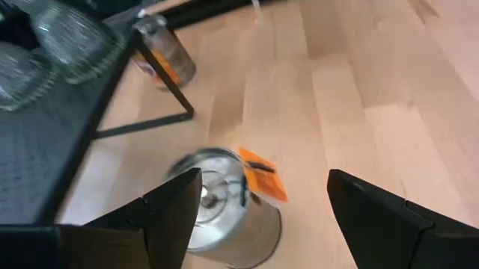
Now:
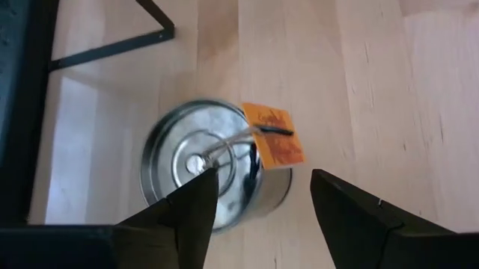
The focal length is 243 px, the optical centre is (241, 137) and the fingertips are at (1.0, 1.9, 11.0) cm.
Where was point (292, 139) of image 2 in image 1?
[274, 176]
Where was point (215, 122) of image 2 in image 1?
[219, 166]
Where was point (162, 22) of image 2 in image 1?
[185, 107]
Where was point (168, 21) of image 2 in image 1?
[190, 106]
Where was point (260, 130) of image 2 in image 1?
[250, 166]
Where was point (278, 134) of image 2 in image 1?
[263, 171]
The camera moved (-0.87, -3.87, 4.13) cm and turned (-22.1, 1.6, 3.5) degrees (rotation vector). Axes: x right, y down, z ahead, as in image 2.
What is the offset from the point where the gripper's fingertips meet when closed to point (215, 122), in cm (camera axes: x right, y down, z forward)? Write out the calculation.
Same point in image 1: (219, 166)
Lens distortion: small
Without the rotation = (219, 166) rotated by (22.1, -1.6, -3.5) degrees = (210, 72)
Shift in y = 72 - 122 = -50 px
Pixels from centre = 72 - 137 = -65 px
Depth = (focal length * move down - pixels from centre * move ahead) / shift = (243 * (-3.87) - (-65) * 4.13) / (-50) = (-940.41 - (-268.45)) / (-50) = -671.96 / (-50) = 13.4 cm
Right of the camera = (x - centre x) * depth / focal length = (215 - 241) * 13.4 / 243 = -1.4 cm
Down from the camera = (y - centre y) * depth / focal length = (122 - 137) * 13.4 / 243 = -0.8 cm
Offset = (right, down, depth) - fingertips = (-1.4, -0.8, 13.4) - (1.0, 1.9, 11.0) = (-2.4, -2.7, 2.4) cm
If I closed now, would that point be between the fingertips? no
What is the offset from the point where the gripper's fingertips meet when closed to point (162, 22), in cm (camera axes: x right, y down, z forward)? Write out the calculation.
Same point in image 1: (185, 107)
Lens distortion: small, but the parallax is too slight for a reliable depth
Depth by eye ≈ 25.5 cm
Right of the camera = (x - centre x) * depth / focal length = (162 - 241) * 25.5 / 243 = -8.3 cm
Down from the camera = (y - centre y) * depth / focal length = (22 - 137) * 25.5 / 243 = -12.1 cm
Offset = (right, down, depth) - fingertips = (-8.3, -12.1, 25.5) - (1.0, 1.9, 11.0) = (-9.3, -14.0, 14.5) cm
If I closed now, would that point be between the fingertips? no
